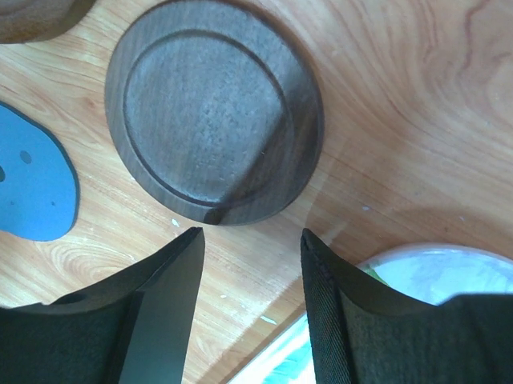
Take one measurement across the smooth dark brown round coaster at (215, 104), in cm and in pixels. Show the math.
Actual size ≈ 8.9 cm
Edges: (130, 28), (297, 195)
Size in pixels = sqrt((297 - 130)^2 + (195 - 28)^2) = 236 px
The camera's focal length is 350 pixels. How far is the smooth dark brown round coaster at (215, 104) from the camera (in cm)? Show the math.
Depth = focal length * actual size / size in pixels = 350 * 8.9 / 236 = 13.2 cm
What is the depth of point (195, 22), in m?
0.119
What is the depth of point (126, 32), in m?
0.128
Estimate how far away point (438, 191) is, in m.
0.127
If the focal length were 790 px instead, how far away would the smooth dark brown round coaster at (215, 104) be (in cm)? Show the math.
Depth = focal length * actual size / size in pixels = 790 * 8.9 / 236 = 29.8 cm
